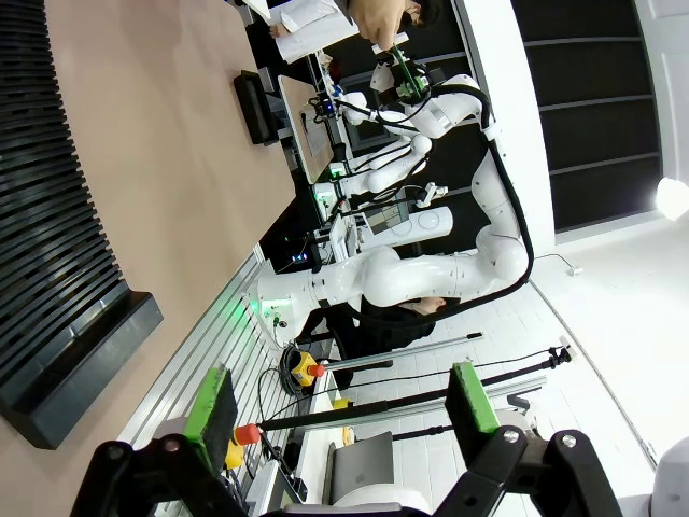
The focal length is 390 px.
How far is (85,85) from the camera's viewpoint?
1.057 ft

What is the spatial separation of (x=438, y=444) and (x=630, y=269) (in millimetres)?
3309

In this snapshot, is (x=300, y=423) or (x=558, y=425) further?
(x=558, y=425)

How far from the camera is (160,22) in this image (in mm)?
493

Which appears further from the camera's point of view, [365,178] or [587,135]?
[587,135]

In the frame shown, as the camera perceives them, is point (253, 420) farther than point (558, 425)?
No

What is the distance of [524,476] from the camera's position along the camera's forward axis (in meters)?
0.092

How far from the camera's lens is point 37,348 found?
0.207 metres

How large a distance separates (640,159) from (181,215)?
6377 mm

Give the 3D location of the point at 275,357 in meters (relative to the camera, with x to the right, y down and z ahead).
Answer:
(-0.188, 0.254, 1.039)

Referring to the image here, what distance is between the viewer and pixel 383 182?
2.043m

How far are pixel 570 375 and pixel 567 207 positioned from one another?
2988 millimetres

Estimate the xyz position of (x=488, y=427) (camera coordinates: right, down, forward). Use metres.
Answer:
(0.042, 0.047, 0.102)

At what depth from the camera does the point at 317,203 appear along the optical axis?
2.008m

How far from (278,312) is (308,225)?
3.612 ft

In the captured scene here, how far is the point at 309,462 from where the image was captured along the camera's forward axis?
97.5 cm

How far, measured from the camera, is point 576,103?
4316 mm

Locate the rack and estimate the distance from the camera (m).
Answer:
[55, 215], 0.251 m
